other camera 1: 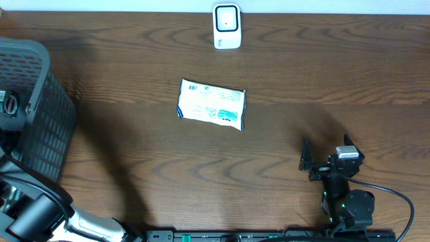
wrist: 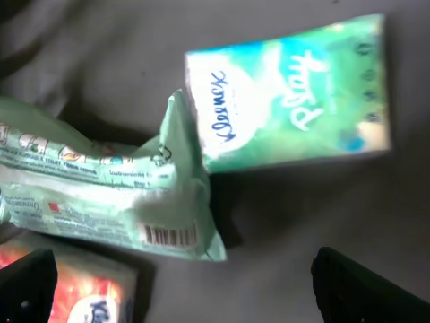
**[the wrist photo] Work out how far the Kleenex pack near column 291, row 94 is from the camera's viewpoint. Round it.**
Approximately 12 cm.

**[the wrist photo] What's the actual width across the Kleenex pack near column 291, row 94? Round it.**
Approximately 5 cm.

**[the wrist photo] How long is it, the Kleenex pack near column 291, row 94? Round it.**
Approximately 8 cm.

